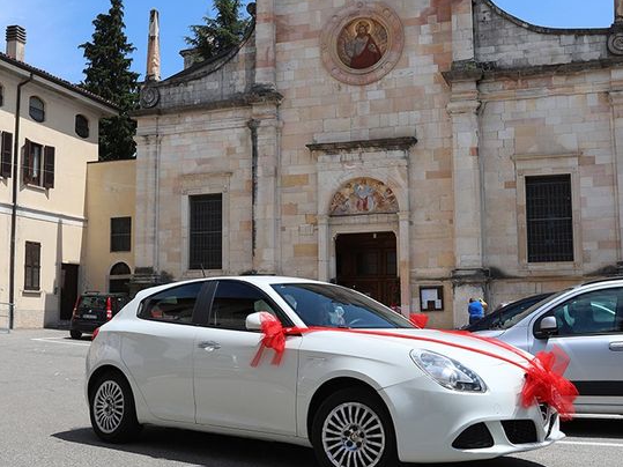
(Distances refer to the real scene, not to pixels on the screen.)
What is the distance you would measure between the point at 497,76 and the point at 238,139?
8.64m

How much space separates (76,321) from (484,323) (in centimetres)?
1846

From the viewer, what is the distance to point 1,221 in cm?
2795

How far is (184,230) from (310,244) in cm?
469

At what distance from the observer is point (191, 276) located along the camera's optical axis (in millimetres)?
25130

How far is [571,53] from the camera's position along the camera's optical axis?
71.6 feet

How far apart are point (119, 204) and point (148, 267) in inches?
278

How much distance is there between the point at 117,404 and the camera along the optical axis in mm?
7334

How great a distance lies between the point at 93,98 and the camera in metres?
32.6

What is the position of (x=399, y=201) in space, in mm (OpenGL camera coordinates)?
(2699, 976, -22566)

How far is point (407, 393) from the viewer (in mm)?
5341

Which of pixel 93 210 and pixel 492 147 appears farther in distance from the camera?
pixel 93 210

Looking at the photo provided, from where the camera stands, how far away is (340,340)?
19.1 ft

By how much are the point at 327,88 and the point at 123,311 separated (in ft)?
57.1

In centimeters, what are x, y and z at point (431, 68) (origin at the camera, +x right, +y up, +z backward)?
(375, 513, -2294)

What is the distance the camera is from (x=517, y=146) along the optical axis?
72.3 feet

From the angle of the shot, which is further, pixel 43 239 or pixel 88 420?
pixel 43 239

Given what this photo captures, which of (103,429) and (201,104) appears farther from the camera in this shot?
(201,104)

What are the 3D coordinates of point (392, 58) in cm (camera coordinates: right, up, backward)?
(257, 556, -2342)

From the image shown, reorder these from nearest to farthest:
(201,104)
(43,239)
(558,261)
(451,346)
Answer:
1. (451,346)
2. (558,261)
3. (201,104)
4. (43,239)

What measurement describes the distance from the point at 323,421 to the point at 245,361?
0.96m

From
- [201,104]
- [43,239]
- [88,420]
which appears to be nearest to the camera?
[88,420]

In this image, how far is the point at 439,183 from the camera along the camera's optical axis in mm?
22371
